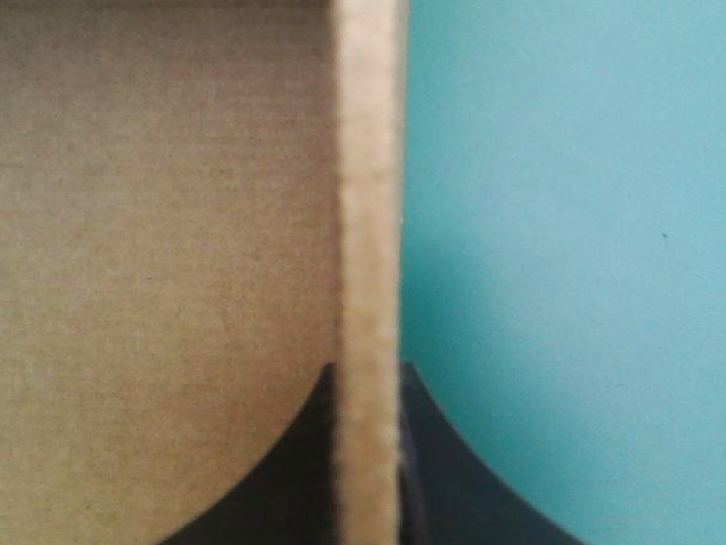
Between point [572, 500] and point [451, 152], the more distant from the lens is point [451, 152].
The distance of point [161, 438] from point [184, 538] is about 4.3 in.
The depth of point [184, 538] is 2.6 in.
